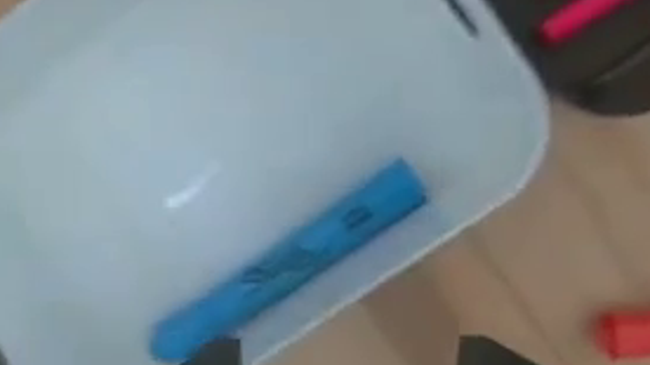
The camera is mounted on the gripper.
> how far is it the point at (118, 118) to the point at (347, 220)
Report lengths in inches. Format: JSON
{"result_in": 4.0}
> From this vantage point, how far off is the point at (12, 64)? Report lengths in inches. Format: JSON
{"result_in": 11.0}
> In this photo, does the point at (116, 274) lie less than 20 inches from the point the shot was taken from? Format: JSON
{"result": true}
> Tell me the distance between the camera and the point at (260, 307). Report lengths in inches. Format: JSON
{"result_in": 11.4}
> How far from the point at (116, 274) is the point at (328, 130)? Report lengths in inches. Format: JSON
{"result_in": 4.1}
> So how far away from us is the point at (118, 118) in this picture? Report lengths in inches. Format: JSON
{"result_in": 12.0}
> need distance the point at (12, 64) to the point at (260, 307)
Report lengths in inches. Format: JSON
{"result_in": 5.1}
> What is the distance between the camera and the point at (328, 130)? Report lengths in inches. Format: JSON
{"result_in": 11.7}
